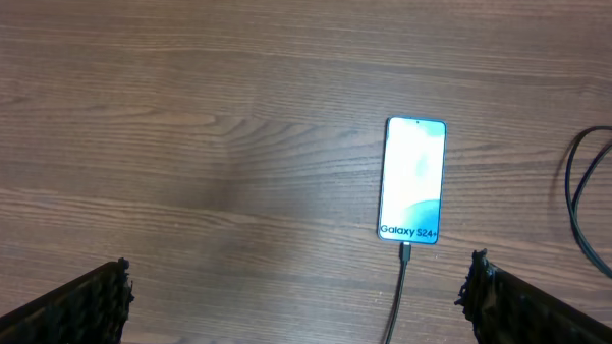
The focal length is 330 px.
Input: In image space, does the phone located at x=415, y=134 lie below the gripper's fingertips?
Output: no
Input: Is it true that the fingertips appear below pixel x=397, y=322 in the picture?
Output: no
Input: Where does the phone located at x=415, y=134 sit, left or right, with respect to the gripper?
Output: right
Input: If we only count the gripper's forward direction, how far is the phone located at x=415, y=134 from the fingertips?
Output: 32.6 centimetres
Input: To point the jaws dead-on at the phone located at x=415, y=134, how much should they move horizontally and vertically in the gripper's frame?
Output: right: 16.4 centimetres, down: 7.9 centimetres
